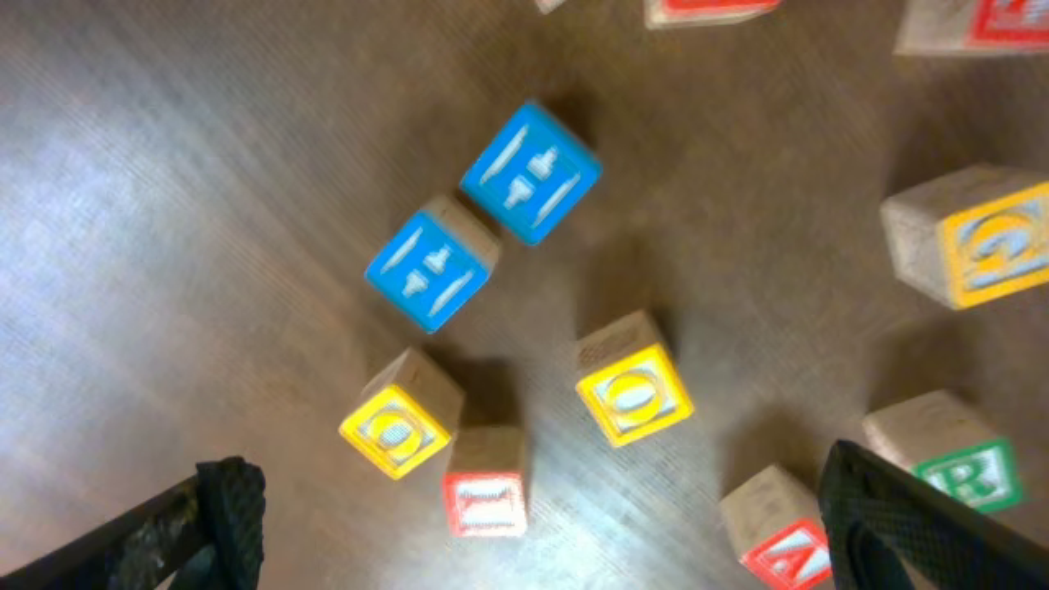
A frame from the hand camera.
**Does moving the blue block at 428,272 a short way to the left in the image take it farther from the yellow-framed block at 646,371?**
yes

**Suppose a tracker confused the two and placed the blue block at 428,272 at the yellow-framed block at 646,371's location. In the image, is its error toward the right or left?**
right

